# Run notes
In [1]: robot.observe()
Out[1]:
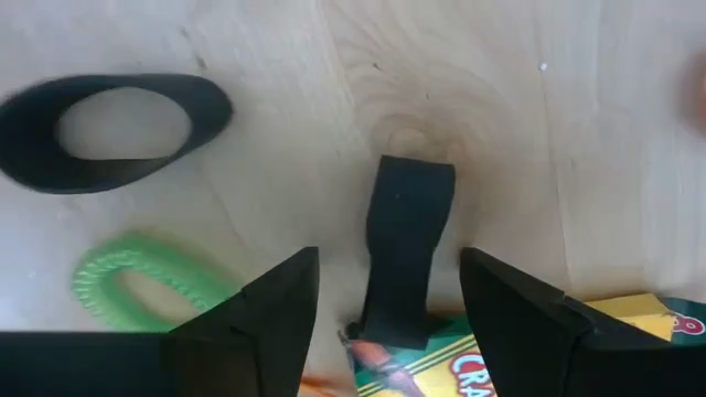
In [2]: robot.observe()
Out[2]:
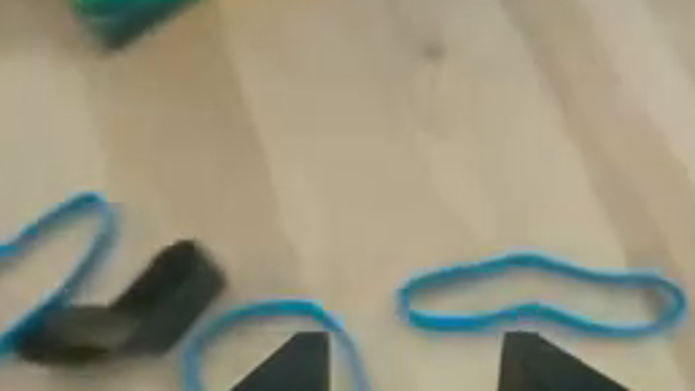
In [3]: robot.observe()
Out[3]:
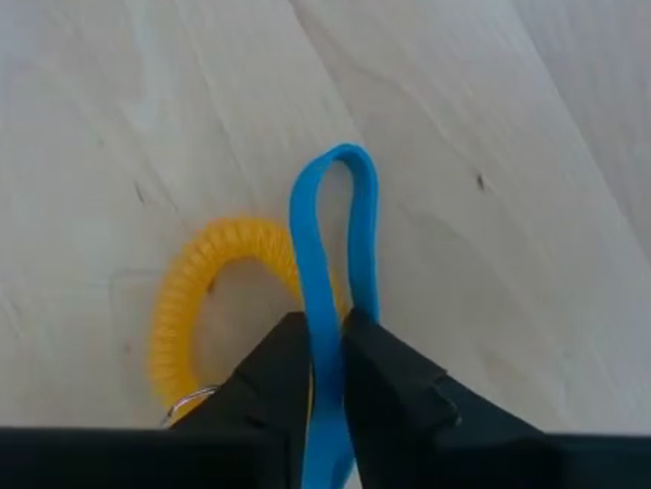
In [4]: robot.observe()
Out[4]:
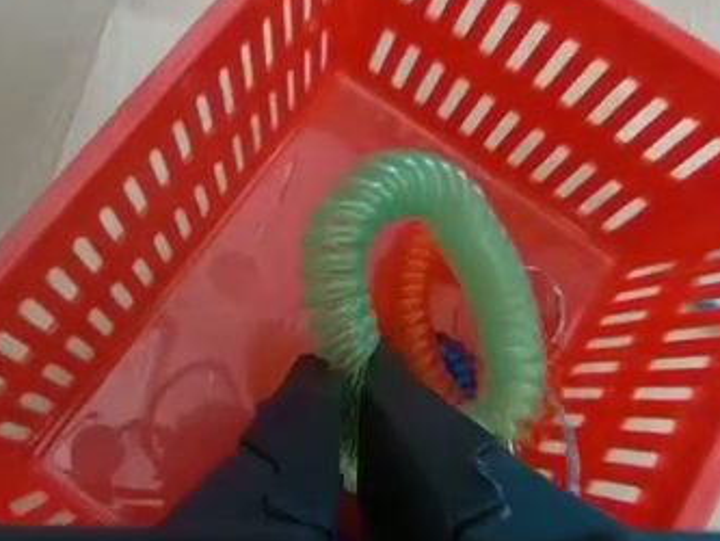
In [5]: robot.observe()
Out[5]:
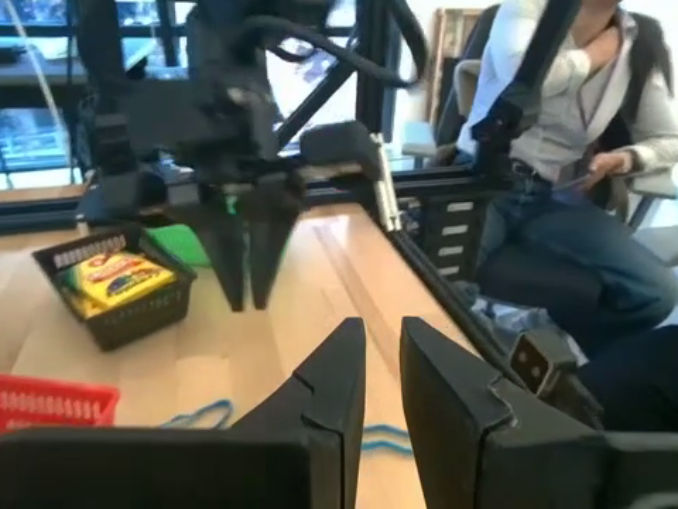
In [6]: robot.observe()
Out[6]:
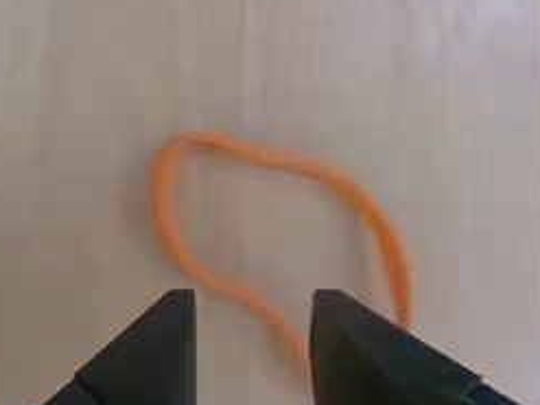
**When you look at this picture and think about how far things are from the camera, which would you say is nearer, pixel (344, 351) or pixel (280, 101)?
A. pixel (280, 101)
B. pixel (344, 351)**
B. pixel (344, 351)

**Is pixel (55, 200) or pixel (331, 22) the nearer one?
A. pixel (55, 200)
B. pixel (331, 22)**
A. pixel (55, 200)

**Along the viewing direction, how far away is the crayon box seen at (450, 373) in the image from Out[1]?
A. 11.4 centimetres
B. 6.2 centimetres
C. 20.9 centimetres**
A. 11.4 centimetres

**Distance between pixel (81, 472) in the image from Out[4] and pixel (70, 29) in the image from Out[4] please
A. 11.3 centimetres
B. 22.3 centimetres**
A. 11.3 centimetres

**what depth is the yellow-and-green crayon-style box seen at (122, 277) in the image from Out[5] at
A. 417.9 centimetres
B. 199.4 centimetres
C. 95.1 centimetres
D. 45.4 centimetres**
D. 45.4 centimetres

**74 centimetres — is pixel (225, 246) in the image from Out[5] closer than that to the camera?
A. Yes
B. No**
A. Yes

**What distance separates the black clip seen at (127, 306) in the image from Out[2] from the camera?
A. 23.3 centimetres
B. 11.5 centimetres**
A. 23.3 centimetres

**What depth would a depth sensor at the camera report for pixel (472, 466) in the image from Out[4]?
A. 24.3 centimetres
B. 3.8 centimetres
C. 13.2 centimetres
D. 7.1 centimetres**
D. 7.1 centimetres

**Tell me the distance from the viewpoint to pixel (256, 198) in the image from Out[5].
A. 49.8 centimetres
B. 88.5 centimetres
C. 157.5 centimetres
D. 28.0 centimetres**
D. 28.0 centimetres

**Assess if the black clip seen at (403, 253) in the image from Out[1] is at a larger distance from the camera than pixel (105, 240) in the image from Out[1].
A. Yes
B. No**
B. No

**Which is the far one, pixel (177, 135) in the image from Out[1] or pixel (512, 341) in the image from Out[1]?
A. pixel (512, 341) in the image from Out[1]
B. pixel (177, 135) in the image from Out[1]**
B. pixel (177, 135) in the image from Out[1]

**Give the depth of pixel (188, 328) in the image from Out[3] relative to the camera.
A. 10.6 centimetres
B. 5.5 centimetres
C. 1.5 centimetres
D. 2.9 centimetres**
A. 10.6 centimetres

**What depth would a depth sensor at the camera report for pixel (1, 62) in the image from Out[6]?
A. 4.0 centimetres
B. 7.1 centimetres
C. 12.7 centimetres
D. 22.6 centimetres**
C. 12.7 centimetres

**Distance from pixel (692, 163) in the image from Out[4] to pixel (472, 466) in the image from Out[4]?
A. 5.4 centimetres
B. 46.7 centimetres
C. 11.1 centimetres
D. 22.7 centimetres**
C. 11.1 centimetres

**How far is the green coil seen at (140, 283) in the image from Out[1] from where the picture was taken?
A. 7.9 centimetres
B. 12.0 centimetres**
B. 12.0 centimetres

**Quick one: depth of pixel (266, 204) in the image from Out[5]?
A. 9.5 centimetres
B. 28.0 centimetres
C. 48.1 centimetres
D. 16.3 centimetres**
B. 28.0 centimetres

